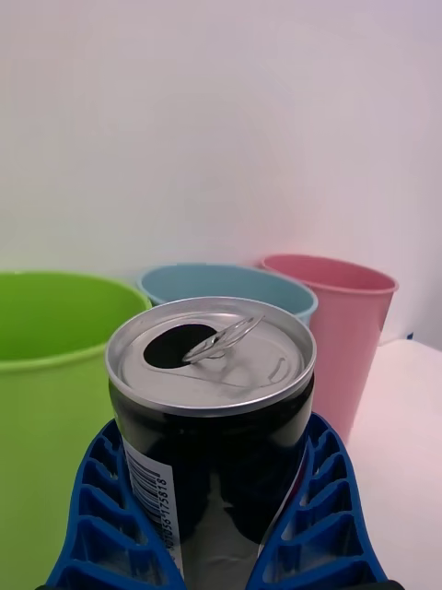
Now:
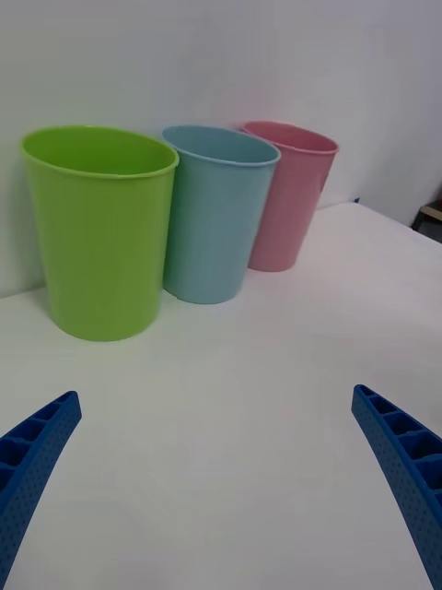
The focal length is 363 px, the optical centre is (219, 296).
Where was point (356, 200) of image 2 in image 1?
[410, 336]
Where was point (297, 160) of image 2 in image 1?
[343, 305]
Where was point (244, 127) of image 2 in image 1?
[264, 263]
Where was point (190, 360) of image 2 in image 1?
out of view
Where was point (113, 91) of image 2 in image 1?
[78, 227]
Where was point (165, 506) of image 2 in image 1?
out of view
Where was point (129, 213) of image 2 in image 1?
[38, 429]
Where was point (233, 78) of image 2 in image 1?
[247, 207]
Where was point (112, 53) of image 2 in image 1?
[76, 181]
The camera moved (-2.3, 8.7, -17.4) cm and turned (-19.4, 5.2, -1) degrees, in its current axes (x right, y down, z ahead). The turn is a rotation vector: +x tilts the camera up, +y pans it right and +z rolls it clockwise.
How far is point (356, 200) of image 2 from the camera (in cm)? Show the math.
In image 1: (410, 336)
Lens distortion: small
With the camera's turn undone = (410, 336) rotated by (19.4, -5.2, 1) degrees = (373, 215)
Shift in x = 373 - 356 = 17 px
Pixels from centre = 373 - 219 = 154 px
Depth = (focal length * move right - pixels from centre * move ahead) / shift = (363 * (-2.3) - 154 * (-17.4)) / 17 = (-834.9 - (-2679.6)) / 17 = 1844.7 / 17 = 108.5 cm
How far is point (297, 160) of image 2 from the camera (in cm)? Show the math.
In image 1: (343, 305)
Lens distortion: small
With the camera's turn undone = (343, 305) rotated by (19.4, -5.2, 1) degrees = (313, 182)
Shift in y = 182 - 160 = 22 px
Pixels from centre = 182 - 296 = -114 px
Depth = (focal length * move down - pixels from centre * move ahead) / shift = (363 * 8.7 - (-114) * (-17.4)) / 22 = (3158.1 - 1983.6) / 22 = 1174.5 / 22 = 53.4 cm
